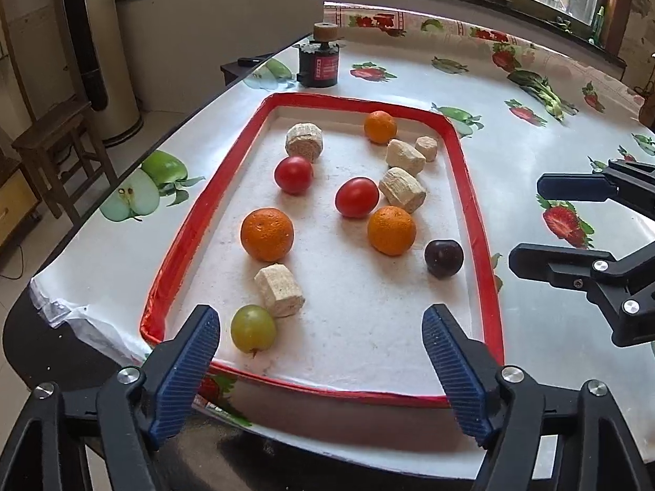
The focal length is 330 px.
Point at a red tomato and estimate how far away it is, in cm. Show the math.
Location: (358, 196)
Edges: (335, 197), (378, 197)
Span in pixels = 378 - 335 = 43 px
Real span ≈ 3.3 cm
Distance = focal length · real span / span in pixels = 330 · 3.3 / 43 = 25.3 cm
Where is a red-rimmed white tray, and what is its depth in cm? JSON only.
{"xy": [352, 343], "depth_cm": 18.6}
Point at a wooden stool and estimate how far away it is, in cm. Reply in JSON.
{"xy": [65, 120], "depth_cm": 103.9}
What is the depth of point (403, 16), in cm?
53.6
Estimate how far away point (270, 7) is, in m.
1.313
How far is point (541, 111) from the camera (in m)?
0.457
